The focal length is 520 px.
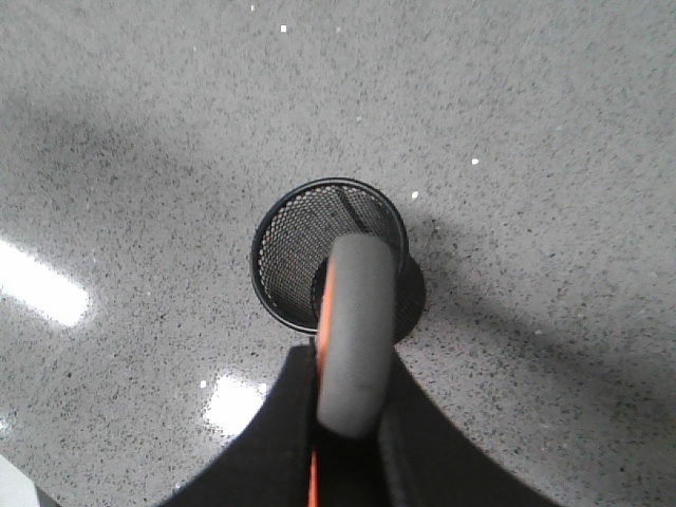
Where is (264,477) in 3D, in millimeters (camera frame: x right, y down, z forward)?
(-10, 30, 67)

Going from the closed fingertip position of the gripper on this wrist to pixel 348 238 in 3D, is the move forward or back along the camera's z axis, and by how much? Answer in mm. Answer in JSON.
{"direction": "back", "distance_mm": 28}

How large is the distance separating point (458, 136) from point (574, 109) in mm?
80

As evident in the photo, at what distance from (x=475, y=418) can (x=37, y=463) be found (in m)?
0.32

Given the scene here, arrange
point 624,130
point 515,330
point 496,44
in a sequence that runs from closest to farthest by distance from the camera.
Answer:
point 515,330 → point 624,130 → point 496,44

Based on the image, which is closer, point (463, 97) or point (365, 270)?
point (365, 270)

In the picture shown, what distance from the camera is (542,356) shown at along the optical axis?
32.1 centimetres

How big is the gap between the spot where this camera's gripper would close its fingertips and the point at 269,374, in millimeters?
260

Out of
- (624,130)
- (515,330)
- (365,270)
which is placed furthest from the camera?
(624,130)

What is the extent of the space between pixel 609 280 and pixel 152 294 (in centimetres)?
33.0

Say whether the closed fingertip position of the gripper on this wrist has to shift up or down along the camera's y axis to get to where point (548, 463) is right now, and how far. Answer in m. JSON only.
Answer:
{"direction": "down", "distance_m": 0.095}

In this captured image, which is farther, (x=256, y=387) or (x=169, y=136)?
(x=169, y=136)

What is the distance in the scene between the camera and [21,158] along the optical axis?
505 mm

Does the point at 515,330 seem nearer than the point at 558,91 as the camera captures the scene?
Yes

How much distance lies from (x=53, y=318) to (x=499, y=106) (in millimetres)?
394

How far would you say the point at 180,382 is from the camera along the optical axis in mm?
381

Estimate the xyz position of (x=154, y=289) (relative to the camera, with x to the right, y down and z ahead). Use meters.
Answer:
(-0.149, 0.038, 0.414)

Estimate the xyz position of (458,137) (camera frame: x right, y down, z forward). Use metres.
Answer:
(0.087, -0.078, 0.385)

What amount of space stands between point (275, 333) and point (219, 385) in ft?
0.18

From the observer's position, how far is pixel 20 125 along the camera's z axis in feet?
1.71

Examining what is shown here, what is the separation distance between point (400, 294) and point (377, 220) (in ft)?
0.15

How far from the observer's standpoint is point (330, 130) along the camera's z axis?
418 mm

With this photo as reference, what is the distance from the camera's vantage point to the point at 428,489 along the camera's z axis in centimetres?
6.3

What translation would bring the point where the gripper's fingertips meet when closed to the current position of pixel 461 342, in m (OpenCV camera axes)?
(0.077, 0.033, 0.219)

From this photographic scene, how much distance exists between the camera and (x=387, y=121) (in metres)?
0.41

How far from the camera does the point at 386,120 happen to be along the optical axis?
1.336ft

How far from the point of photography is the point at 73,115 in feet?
1.66
